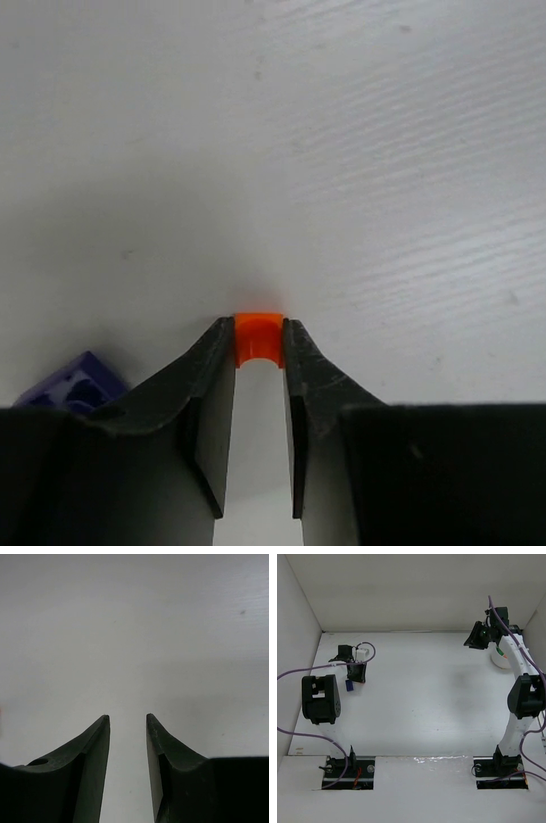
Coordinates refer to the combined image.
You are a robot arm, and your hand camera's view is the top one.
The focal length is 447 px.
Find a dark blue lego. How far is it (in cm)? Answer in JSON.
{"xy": [78, 382], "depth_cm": 14.2}
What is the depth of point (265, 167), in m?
0.14
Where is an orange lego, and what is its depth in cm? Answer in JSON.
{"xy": [258, 341], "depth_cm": 14.4}
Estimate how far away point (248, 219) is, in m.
0.14
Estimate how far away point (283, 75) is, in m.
0.13
